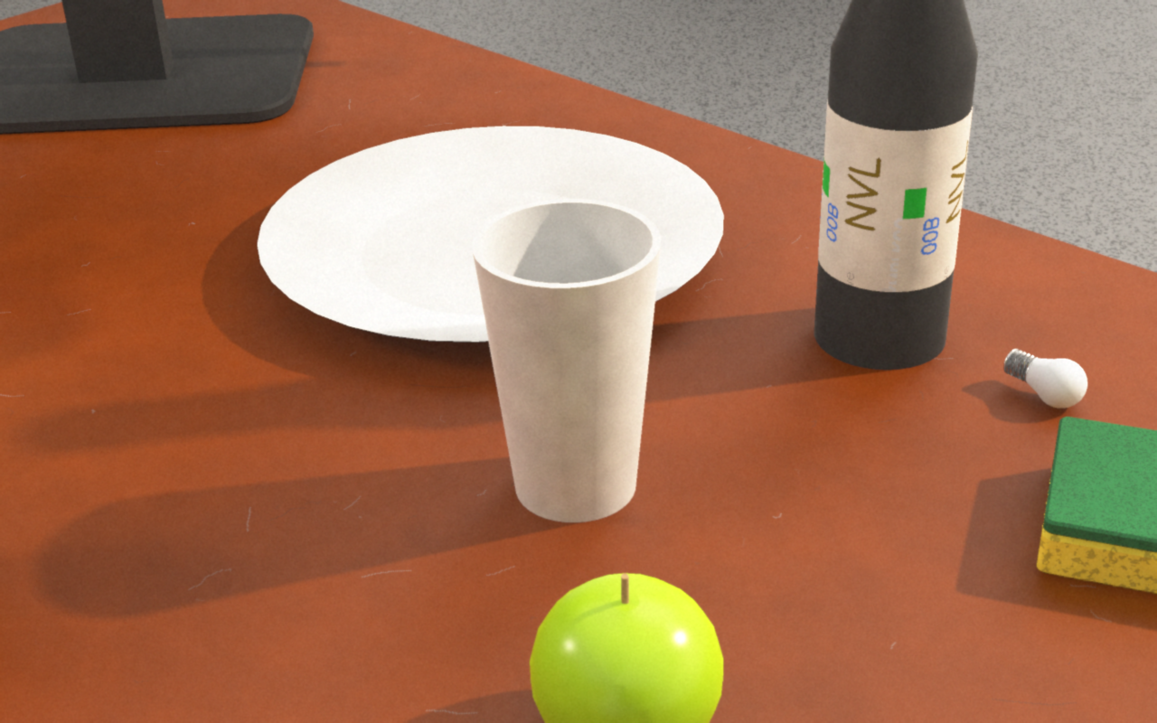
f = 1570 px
Input: Looking at this photo, what's the depth of the cup at (570, 348), in m?
Output: 0.559
Input: how far away is the point at (721, 675) from the camera in this shot
Give it in m.
Output: 0.491
Input: What's the front-to-back distance from the point at (313, 365) to the point at (164, 50), relative to the camera, in m?
Output: 0.273
